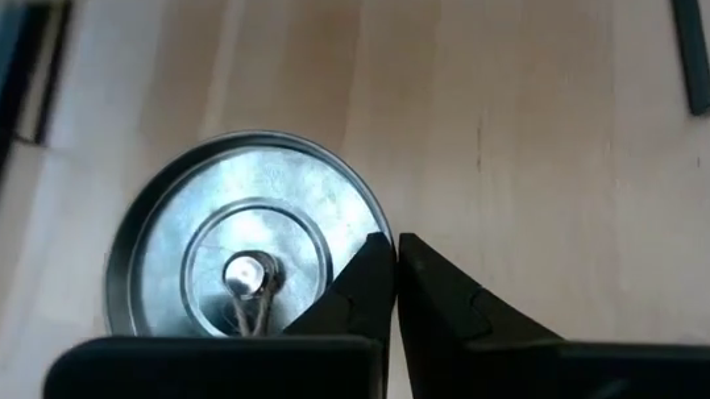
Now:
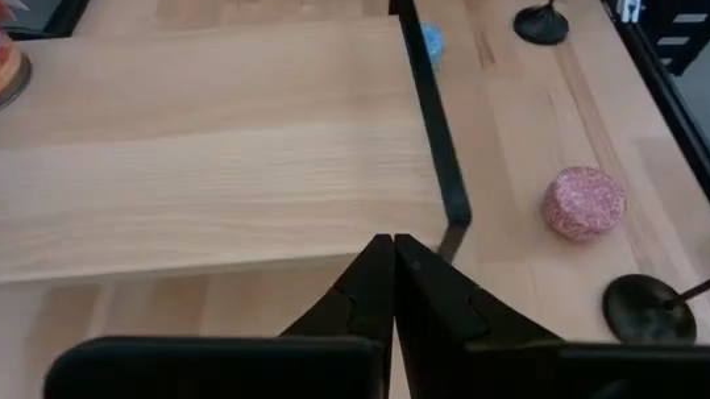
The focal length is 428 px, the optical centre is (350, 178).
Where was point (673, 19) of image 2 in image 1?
out of view
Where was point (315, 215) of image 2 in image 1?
out of view
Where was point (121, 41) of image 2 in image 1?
out of view
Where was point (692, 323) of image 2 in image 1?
out of view
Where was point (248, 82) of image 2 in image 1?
out of view
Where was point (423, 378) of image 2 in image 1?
on the gripper
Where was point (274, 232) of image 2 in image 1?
out of view
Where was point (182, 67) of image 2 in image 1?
out of view
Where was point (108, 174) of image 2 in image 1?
out of view
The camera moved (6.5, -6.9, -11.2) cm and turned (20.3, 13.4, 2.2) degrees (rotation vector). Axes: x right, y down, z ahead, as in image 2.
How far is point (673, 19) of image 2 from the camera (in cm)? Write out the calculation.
Same point in image 1: out of view, so can't triangulate
Depth by eye ≈ 68.8 cm
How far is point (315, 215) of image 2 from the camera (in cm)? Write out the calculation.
Same point in image 1: out of view, so can't triangulate
Depth by eye ≈ 24.6 cm
